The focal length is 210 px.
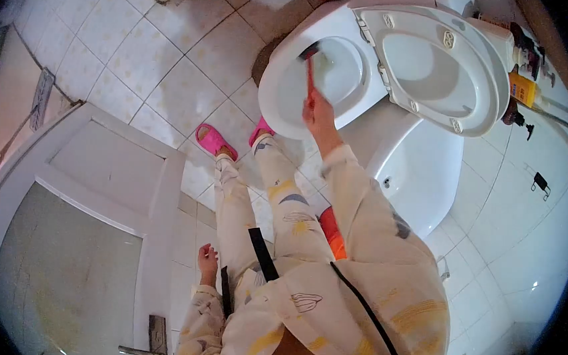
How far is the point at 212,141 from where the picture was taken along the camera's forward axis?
0.982 m

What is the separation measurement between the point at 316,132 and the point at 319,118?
0.035m

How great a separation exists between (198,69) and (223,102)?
0.679ft

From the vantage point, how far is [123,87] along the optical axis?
675 millimetres

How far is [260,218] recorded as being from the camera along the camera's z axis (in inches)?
50.42

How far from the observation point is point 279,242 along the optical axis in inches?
24.44

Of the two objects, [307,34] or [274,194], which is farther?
[274,194]

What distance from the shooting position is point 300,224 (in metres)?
0.618

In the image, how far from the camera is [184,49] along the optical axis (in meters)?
0.691

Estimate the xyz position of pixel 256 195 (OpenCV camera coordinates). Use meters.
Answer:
(-0.172, 0.114, 1.289)

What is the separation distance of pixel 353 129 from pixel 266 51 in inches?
20.46

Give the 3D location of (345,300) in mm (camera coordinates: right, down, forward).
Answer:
(77, 154, 214)

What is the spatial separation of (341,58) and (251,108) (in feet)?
1.610

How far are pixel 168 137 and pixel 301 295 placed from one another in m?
0.951

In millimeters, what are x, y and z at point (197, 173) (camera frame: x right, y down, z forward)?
(-489, -21, 1093)

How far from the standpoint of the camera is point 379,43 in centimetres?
44.8

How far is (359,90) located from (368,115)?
0.098 meters

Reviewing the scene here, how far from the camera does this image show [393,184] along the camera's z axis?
144.3cm

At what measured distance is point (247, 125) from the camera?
3.255 feet
